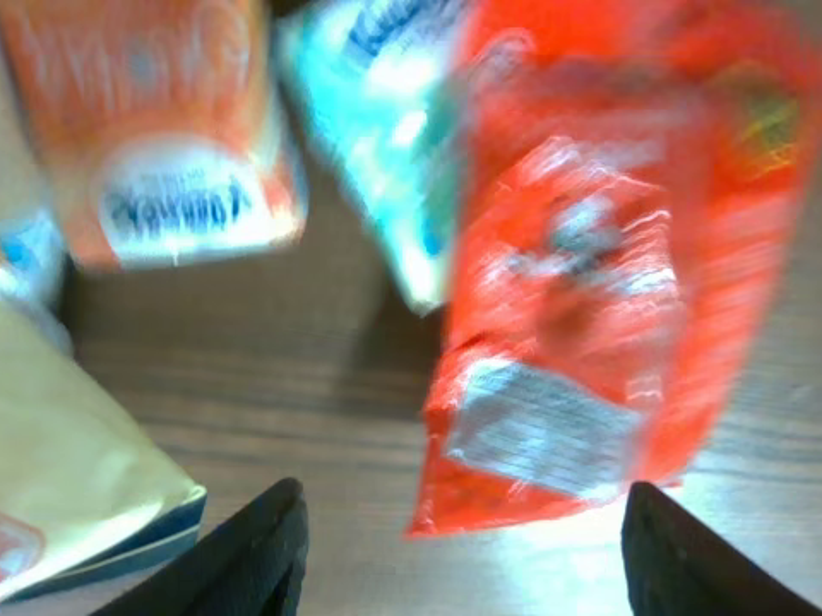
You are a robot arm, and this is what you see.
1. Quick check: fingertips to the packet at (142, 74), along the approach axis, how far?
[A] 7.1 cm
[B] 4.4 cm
[B]
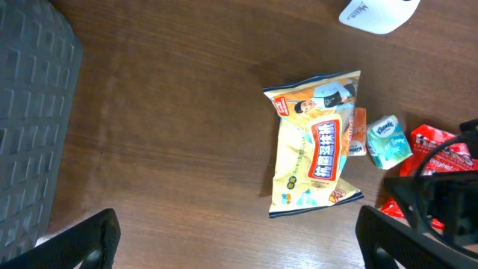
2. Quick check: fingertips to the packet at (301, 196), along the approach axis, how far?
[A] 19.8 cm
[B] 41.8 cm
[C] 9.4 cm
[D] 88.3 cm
[A]
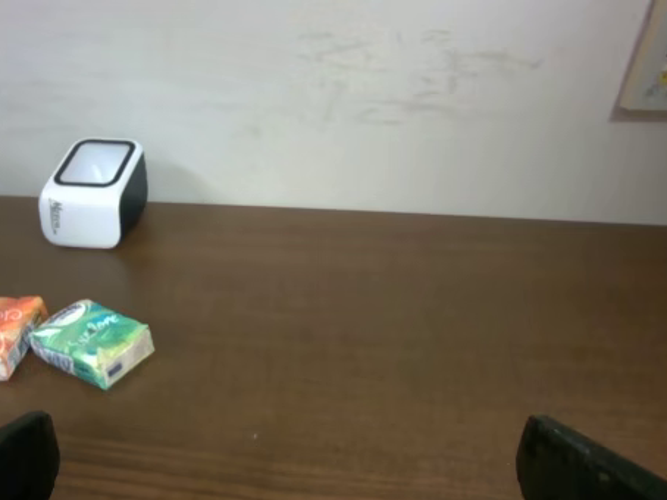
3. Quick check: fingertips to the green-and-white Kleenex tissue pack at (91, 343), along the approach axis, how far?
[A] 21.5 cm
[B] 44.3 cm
[A]
